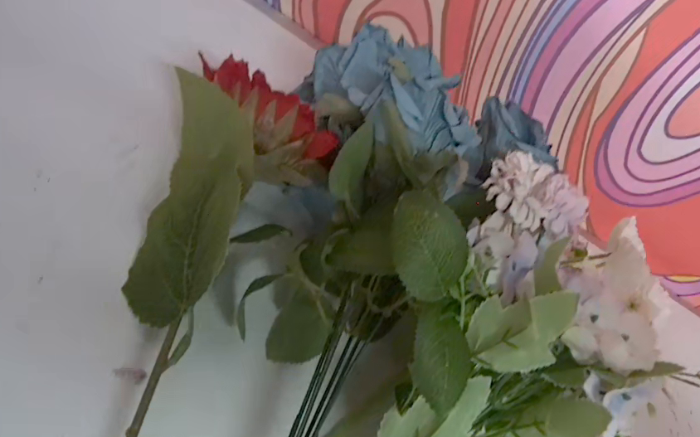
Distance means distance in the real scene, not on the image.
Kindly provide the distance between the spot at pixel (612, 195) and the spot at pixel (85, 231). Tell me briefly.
I'd say 51.6 cm.

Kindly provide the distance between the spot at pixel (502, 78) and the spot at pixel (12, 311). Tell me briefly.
I'd say 41.1 cm.

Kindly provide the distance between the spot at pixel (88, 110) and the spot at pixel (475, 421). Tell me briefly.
I'd say 26.4 cm.

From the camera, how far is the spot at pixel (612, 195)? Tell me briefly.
Somewhere near 59.4 cm.

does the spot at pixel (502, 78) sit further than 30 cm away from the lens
Yes

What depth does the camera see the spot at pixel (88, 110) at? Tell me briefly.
Roughly 34.2 cm.

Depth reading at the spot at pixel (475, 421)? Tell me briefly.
Its depth is about 28.3 cm.

